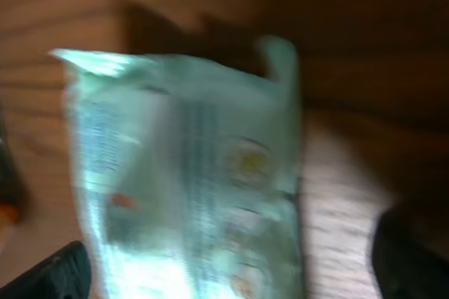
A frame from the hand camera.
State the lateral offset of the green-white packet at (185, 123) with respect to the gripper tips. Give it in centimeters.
left: 1.1 centimeters
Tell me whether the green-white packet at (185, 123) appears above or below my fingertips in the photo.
above
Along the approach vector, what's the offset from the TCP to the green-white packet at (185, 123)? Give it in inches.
around 0.6 inches
